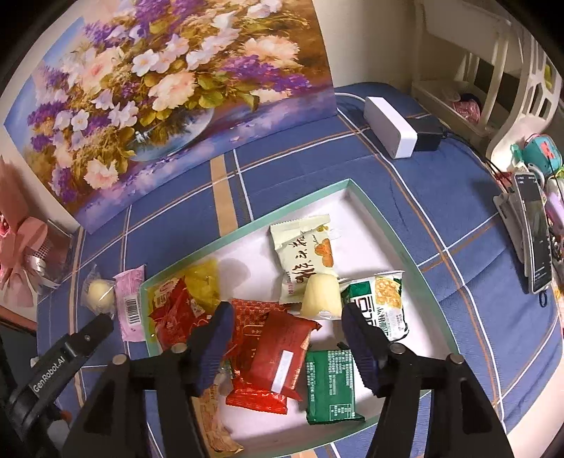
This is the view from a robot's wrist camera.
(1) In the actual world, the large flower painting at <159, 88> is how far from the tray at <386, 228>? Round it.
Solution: 14 in
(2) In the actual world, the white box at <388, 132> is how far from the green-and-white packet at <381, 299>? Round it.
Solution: 9 in
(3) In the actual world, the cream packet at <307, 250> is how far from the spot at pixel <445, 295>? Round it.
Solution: 6 in
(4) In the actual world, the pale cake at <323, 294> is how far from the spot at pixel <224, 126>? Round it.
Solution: 12 in
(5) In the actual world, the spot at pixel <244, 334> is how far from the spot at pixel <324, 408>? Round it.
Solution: 4 in
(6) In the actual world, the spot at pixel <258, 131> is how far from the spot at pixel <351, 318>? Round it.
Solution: 13 in
